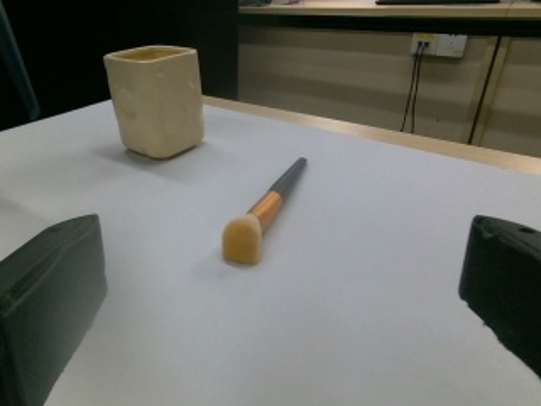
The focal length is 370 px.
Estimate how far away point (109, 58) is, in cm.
37.9
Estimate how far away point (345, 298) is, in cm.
22.8
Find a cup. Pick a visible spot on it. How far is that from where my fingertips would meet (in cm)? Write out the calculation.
Where the fingertips would meet: at (276, 223), depth ≈ 11.2 cm
Cup: at (153, 71), depth ≈ 36.0 cm
Ahead = object depth − fingertip depth = 36.0 − 11.2 = 24.8 cm
Right of the fingertips ≈ -10.2 cm
Down from the fingertips ≈ -13.5 cm
Total distance = √(ahead² + right² + down²) = √(24.8² + (-10.2)² + (-13.5)²) = 30.0 cm
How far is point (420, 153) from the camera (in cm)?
40.6
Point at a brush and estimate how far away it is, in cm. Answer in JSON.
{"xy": [242, 237], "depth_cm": 25.3}
